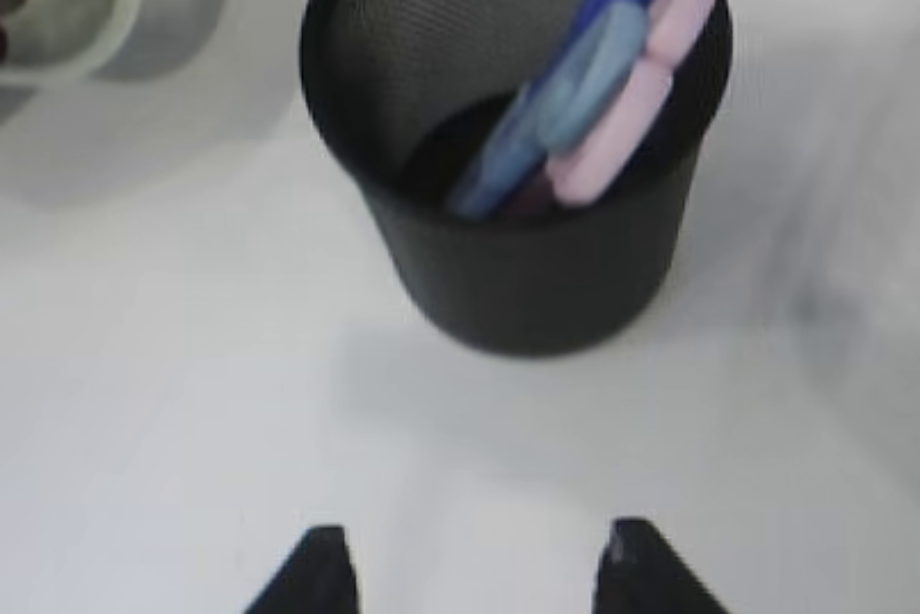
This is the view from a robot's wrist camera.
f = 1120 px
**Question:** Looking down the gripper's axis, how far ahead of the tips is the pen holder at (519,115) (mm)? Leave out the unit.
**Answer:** 141

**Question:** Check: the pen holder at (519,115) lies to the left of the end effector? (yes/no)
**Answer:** No.

